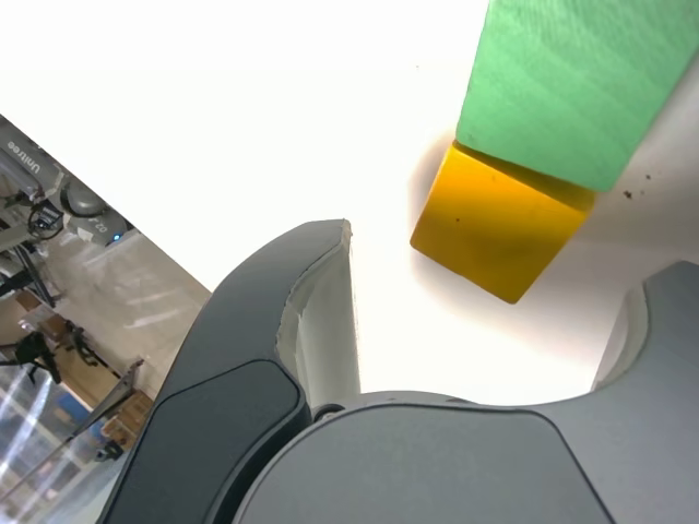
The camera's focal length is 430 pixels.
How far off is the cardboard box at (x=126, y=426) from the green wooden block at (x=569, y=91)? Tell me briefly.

Approximately 4686 mm.

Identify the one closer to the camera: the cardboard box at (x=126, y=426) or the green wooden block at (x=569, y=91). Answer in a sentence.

The green wooden block is closest.

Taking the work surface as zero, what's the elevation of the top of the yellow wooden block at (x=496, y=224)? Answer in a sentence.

Its top is 39 mm up.

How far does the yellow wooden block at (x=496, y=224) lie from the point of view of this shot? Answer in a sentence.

That's 121 mm.

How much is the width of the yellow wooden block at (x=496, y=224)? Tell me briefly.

The yellow wooden block at (x=496, y=224): about 39 mm.

